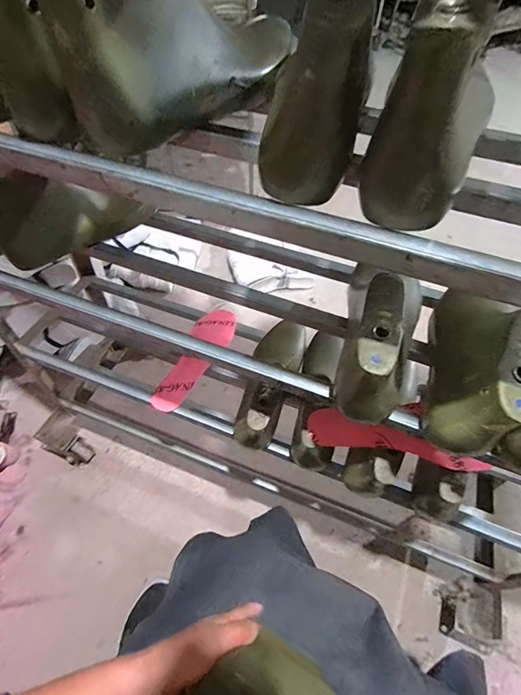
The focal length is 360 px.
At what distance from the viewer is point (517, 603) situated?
795mm

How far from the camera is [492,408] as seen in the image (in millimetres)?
290

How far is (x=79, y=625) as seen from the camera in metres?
0.745

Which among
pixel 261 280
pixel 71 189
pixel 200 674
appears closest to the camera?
pixel 200 674

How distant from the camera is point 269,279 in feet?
4.375

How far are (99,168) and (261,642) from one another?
48.0 centimetres

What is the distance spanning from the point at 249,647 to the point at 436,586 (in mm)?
623

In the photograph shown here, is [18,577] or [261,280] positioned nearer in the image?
[18,577]

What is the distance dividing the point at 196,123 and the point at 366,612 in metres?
0.612

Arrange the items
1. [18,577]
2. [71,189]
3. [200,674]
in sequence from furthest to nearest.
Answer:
[18,577], [71,189], [200,674]

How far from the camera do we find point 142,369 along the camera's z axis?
115.1cm

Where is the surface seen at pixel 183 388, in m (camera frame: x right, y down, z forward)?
(-0.136, 0.073, 0.633)

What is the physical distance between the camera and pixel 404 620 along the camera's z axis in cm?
77.0

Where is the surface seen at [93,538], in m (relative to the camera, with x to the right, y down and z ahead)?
(-0.393, 0.451, 0.844)

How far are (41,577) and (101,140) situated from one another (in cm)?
91.4

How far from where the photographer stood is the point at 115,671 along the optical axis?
329 millimetres

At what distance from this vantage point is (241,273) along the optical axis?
1.343 meters

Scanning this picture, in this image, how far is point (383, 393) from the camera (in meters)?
0.326

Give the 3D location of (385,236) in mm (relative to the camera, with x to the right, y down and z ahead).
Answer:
(83, -74, 239)

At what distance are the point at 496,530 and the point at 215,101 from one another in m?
0.657

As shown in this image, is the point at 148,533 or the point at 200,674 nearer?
the point at 200,674

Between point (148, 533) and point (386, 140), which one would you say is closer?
point (386, 140)

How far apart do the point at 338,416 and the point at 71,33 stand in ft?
1.578
